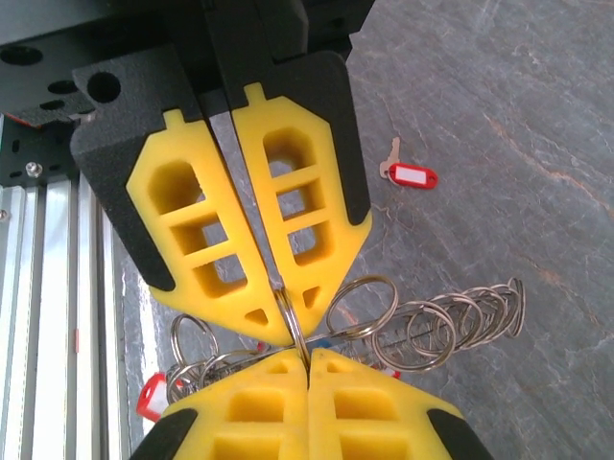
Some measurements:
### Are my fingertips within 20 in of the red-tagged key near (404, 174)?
Yes.

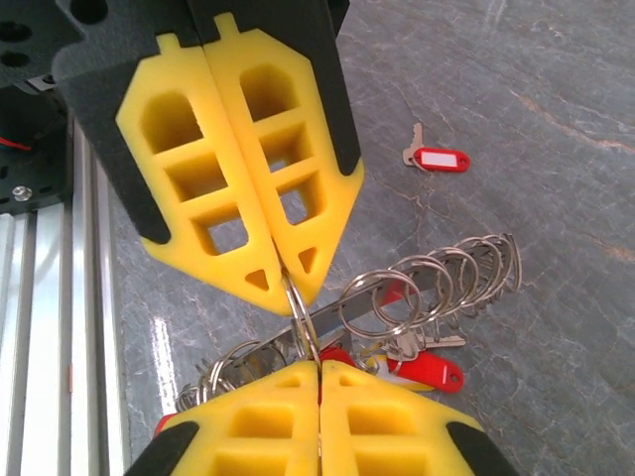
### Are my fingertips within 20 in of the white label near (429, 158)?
Yes.

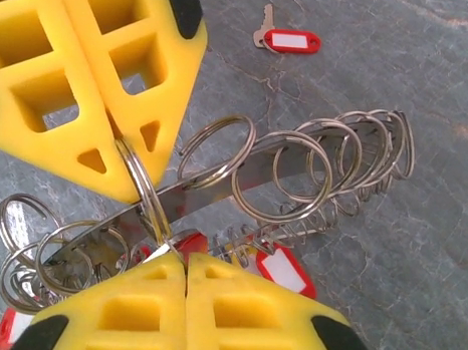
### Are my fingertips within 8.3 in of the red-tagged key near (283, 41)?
No.

